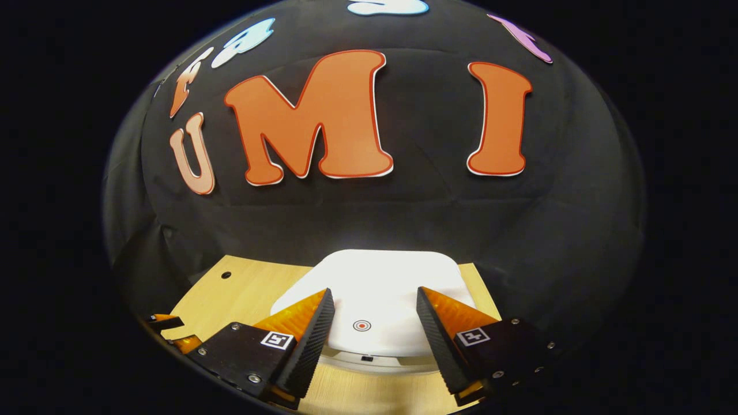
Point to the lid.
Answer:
[380, 282]

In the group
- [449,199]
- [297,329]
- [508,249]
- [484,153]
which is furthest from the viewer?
[508,249]

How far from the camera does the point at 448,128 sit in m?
0.278

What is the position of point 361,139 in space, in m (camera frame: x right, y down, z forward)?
(-0.016, -0.144, 0.297)

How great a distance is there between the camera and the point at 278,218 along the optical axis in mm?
445

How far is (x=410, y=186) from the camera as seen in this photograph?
35.9cm

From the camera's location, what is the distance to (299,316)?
9.6 cm

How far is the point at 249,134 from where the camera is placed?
11.38 inches

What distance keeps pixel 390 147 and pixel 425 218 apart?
200mm

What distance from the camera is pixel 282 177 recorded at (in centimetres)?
35.9

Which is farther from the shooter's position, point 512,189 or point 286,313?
point 512,189

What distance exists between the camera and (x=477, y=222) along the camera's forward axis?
0.409 meters

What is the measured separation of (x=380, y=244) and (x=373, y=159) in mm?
254

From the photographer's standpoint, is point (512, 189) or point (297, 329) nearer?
point (297, 329)

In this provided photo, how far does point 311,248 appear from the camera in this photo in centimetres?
51.4

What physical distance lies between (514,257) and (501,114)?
0.488 metres

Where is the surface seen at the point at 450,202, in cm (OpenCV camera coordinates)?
(17.4, -2.6, 37.6)

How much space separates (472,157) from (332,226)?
0.364 metres
